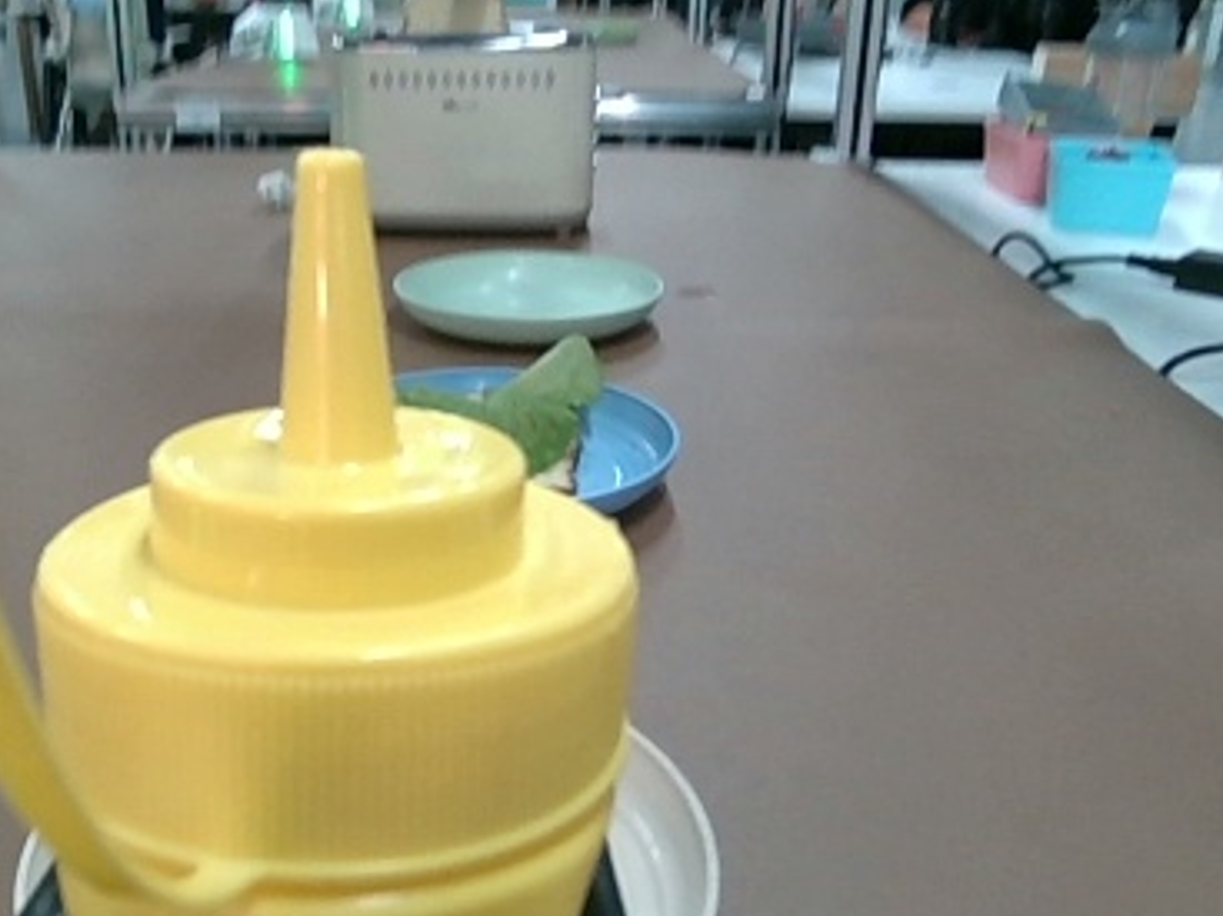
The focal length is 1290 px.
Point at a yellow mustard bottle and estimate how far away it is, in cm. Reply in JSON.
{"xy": [341, 647], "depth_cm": 9.5}
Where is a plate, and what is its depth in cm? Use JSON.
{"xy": [594, 308], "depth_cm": 92.3}
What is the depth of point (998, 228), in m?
1.283
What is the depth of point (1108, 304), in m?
1.013
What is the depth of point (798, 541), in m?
0.611
